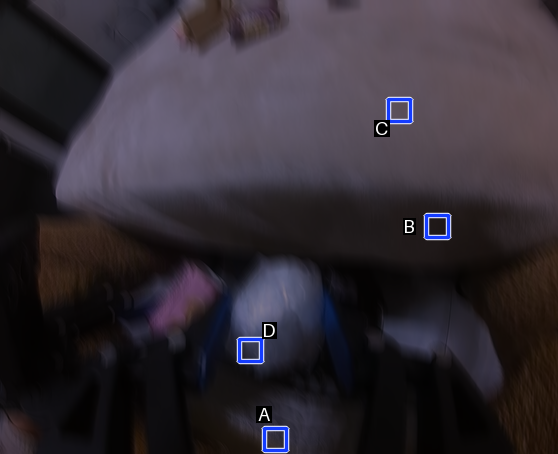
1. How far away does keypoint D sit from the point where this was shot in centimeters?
9.5 cm
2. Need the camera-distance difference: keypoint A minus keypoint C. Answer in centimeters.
11.5 cm
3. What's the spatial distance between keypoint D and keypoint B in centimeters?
13.9 cm
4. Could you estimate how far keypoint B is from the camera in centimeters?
13.5 cm
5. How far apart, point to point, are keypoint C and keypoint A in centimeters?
38.0 cm
